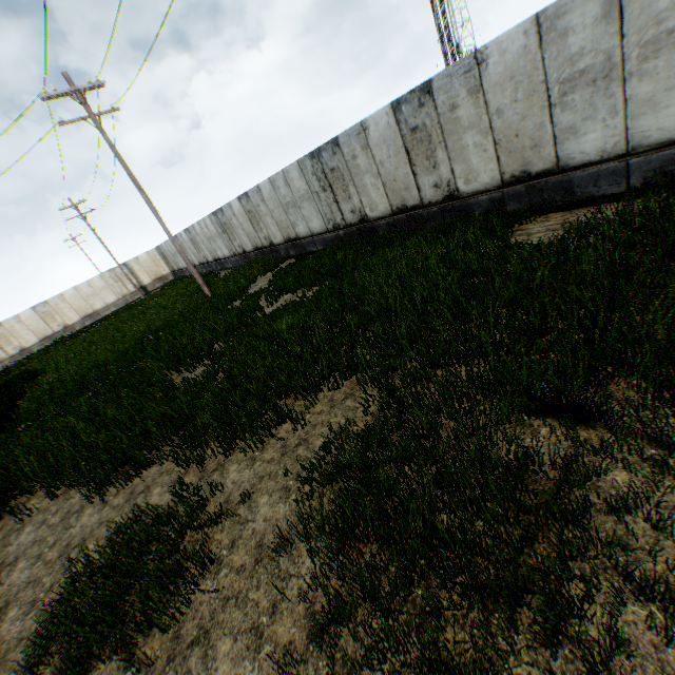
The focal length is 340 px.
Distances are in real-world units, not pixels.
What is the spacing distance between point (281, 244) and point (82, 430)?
12.4m

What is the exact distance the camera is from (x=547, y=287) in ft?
16.4

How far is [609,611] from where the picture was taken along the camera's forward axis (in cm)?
197

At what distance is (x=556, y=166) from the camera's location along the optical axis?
745cm

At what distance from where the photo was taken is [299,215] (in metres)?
15.0

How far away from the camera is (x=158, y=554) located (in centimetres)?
388

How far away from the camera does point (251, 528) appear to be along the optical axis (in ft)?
12.7

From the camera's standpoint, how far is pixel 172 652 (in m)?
3.07

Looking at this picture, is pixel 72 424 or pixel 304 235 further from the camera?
pixel 304 235

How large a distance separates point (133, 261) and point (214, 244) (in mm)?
16718

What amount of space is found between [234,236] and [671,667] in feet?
72.6

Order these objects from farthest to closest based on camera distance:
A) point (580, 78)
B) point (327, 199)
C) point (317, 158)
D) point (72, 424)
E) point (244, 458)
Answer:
1. point (327, 199)
2. point (317, 158)
3. point (72, 424)
4. point (580, 78)
5. point (244, 458)

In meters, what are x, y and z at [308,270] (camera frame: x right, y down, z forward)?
(-1.04, -2.40, 12.11)

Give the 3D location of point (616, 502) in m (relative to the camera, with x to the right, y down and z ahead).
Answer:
(2.07, 1.23, 2.51)

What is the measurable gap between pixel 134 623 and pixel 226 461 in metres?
2.03

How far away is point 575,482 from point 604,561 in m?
0.51

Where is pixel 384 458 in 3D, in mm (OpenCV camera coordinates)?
(524, 1349, 3770)

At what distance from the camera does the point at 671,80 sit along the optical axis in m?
5.66

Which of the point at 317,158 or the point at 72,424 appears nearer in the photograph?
the point at 72,424

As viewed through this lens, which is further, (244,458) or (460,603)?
(244,458)

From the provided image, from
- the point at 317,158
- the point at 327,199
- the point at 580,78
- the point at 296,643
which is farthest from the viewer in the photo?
the point at 327,199

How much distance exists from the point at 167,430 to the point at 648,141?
34.8ft

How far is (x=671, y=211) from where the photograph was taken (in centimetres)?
494
